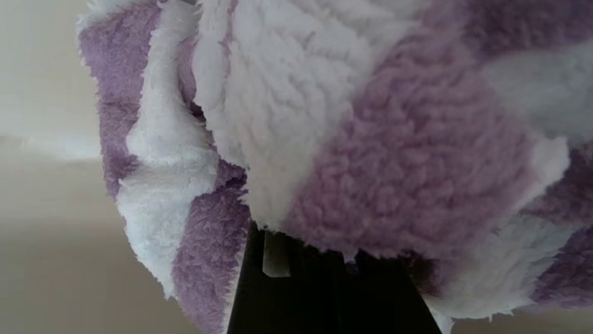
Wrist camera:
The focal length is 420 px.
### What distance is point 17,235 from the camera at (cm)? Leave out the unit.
18

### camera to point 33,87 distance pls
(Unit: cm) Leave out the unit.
14

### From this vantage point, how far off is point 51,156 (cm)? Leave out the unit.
16

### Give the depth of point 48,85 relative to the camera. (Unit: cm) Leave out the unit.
14

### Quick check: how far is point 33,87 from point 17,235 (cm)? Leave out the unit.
8

